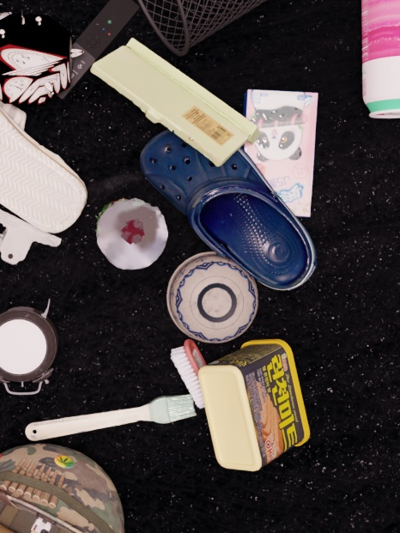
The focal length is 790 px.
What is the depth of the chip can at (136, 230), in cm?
88.0
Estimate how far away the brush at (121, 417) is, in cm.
99.4
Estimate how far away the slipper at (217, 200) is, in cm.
91.8
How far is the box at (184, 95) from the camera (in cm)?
90.9
